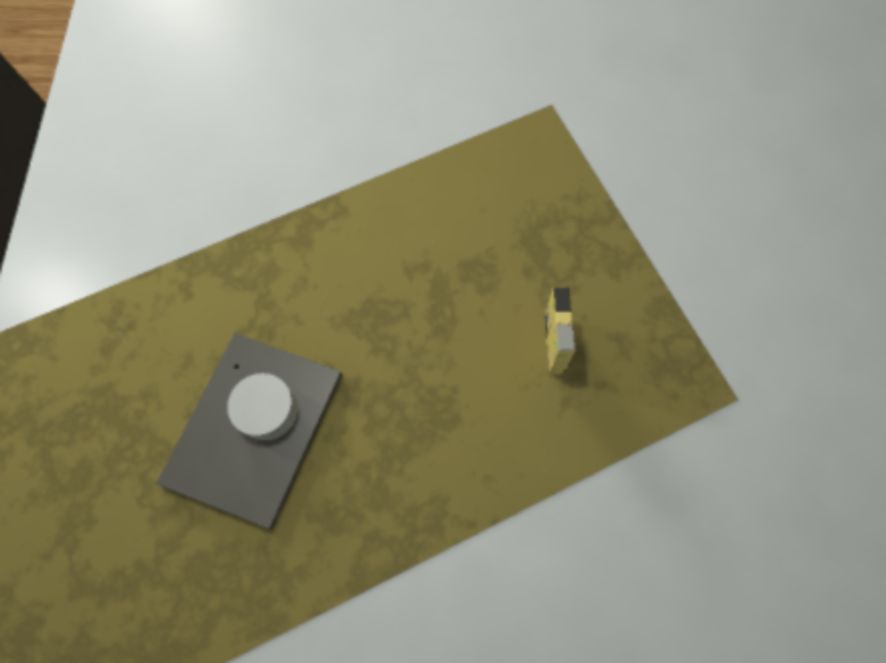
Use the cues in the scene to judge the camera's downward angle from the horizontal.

~71 degrees.

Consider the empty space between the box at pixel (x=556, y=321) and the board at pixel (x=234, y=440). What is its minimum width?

~17 centimetres.

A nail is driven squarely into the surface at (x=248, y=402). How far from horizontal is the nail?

~90 degrees.

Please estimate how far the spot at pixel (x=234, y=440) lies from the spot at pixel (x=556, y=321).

~26 centimetres.

